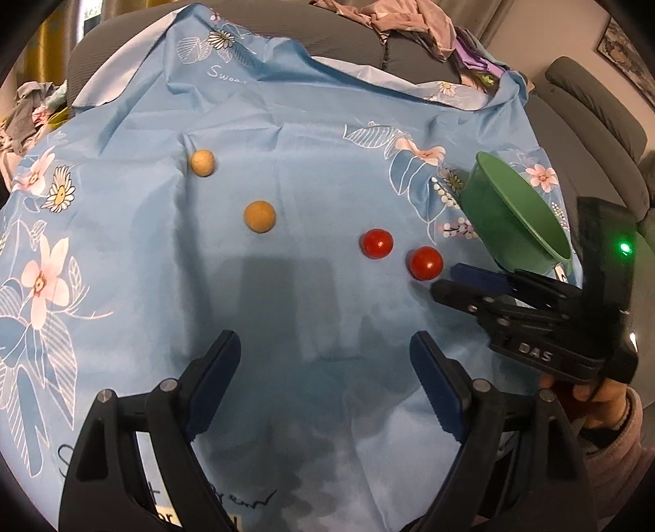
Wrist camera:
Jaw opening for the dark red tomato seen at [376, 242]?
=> Around 29 millimeters
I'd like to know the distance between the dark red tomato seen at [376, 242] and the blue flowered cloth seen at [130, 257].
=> Around 204 millimeters
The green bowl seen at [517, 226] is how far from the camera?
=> Around 216 millimeters
